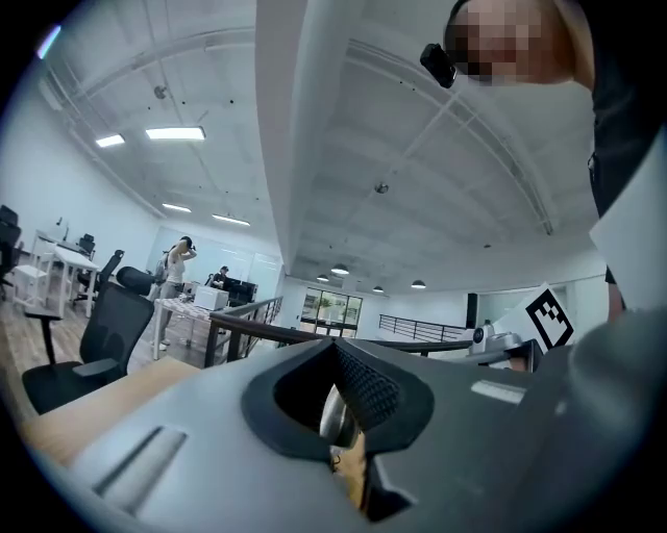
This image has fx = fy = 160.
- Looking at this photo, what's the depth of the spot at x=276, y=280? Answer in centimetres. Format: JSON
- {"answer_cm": 483.9}
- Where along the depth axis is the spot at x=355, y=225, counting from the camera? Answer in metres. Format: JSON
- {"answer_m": 4.489}
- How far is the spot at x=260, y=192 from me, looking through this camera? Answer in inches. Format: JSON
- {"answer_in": 142.8}
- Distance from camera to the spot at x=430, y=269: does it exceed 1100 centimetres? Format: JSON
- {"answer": false}
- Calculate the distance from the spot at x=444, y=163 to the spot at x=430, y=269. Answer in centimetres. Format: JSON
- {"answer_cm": 446.2}
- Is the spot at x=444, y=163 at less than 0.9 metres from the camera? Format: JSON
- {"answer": false}
